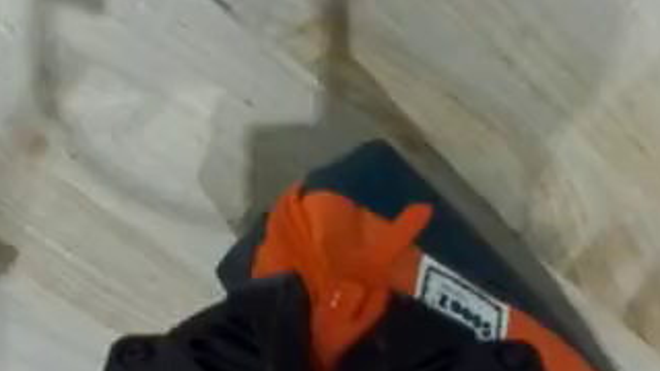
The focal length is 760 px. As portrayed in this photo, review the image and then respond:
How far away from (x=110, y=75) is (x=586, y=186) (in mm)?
183

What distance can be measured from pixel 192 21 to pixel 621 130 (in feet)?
0.53

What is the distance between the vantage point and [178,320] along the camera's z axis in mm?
310

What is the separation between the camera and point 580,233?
0.992 feet

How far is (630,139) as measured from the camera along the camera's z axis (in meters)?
0.29

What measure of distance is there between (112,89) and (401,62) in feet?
0.34

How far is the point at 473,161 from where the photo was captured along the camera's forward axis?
0.29 meters

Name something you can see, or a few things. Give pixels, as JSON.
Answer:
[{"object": "bag", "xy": [359, 254]}]

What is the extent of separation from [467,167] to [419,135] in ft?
0.08

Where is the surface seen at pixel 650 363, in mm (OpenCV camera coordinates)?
(141, 79, 329)

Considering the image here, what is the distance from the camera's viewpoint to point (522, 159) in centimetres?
28.9

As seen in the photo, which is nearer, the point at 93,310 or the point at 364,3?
the point at 364,3

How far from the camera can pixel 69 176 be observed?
0.929ft

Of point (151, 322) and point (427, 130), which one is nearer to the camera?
point (427, 130)

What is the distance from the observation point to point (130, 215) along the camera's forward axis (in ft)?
0.95

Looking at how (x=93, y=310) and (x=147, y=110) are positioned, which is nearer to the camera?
(x=147, y=110)

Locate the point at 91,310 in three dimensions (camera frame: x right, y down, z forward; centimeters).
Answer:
(-9.8, 5.1, 30.6)

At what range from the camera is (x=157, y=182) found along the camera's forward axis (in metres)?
0.28
